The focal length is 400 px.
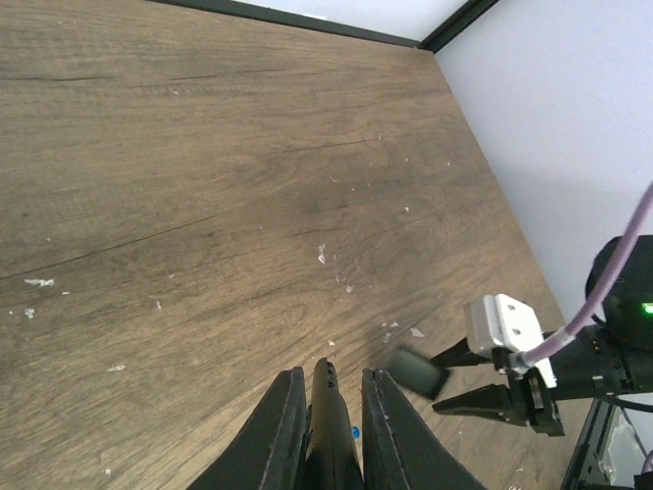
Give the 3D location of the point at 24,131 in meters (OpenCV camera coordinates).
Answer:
(-0.208, -0.080, 0.269)

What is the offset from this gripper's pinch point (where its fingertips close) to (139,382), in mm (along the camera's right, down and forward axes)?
(-127, 53, 166)

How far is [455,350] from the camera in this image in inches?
14.98

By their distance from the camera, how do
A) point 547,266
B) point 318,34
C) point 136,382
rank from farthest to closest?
point 547,266 → point 318,34 → point 136,382

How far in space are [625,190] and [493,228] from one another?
0.23 m

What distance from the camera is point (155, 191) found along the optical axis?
1.033ft

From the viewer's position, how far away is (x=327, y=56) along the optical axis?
536 millimetres

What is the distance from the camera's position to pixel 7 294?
233mm

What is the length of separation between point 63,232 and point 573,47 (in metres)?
0.79

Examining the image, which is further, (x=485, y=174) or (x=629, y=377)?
(x=485, y=174)

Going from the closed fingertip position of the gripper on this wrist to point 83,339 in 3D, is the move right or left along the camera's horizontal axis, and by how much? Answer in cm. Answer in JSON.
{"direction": "left", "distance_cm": 15.6}

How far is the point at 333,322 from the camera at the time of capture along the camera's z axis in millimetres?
384

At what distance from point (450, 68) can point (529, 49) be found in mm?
150

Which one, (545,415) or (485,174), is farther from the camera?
(485,174)

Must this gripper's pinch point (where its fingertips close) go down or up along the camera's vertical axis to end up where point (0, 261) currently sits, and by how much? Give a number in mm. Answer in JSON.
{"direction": "up", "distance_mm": 27}

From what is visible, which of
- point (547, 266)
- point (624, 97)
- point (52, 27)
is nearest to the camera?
point (52, 27)

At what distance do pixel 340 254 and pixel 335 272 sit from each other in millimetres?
23

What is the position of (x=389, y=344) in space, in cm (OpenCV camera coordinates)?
(6.2, 10.1, 42.2)

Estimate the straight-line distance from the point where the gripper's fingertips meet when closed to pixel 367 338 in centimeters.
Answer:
31.7

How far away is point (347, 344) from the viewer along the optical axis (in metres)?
0.39

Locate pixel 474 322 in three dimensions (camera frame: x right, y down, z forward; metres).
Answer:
(0.110, 0.056, 0.303)

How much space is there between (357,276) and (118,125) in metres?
0.26

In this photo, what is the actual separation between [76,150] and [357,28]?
525mm

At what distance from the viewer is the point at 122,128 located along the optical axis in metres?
0.32

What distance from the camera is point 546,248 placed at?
0.77 meters

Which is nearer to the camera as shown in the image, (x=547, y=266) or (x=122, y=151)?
(x=122, y=151)

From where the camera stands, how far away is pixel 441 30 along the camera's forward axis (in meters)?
0.78
